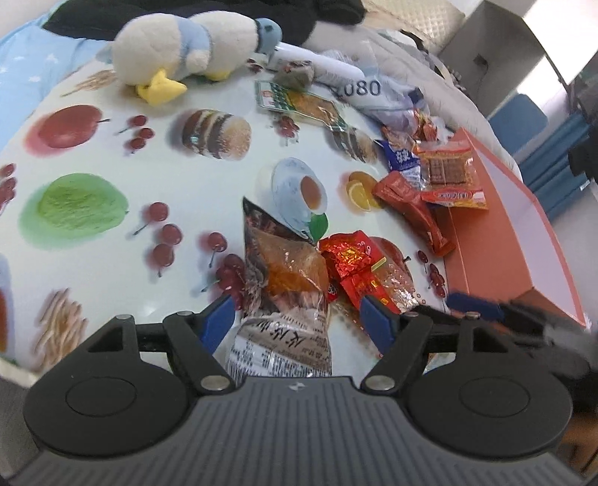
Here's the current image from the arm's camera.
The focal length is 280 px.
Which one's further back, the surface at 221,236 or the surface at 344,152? The surface at 344,152
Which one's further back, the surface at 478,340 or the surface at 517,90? The surface at 517,90
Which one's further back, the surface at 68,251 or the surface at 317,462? The surface at 68,251
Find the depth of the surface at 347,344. 9.1 inches
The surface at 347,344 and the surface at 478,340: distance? 6.5 inches
